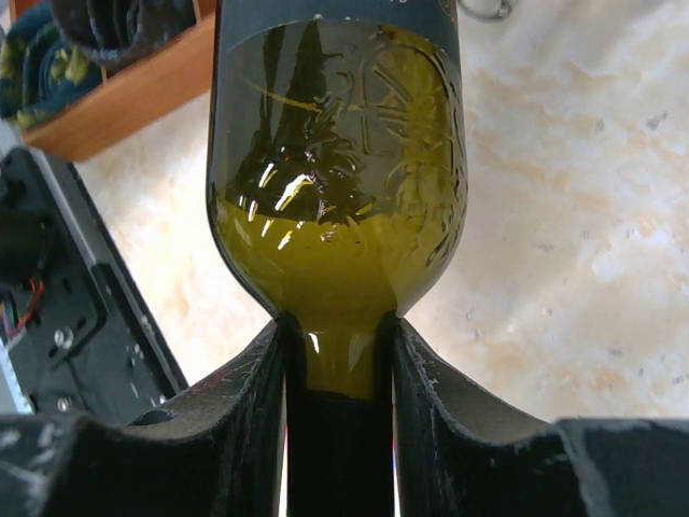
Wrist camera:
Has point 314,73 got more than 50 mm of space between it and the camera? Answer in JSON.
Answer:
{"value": true}
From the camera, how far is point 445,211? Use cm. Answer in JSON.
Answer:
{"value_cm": 11.6}
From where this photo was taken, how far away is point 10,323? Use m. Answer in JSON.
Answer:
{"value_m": 0.388}
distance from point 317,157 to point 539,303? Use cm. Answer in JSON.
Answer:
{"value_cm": 17.4}
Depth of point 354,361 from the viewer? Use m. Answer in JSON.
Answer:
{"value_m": 0.116}
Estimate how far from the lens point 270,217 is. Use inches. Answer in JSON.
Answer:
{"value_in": 4.3}
